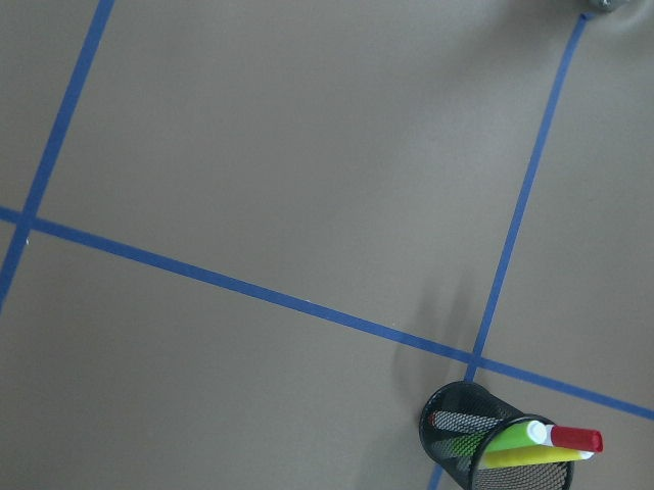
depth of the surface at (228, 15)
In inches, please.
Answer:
about 15.2 inches
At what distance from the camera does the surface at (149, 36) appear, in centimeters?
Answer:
about 37.3 centimeters
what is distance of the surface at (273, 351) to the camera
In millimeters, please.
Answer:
about 406 millimeters
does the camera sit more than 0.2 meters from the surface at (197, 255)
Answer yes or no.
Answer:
yes
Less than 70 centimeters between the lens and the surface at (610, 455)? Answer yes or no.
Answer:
yes
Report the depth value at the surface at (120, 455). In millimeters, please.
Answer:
about 381 millimeters
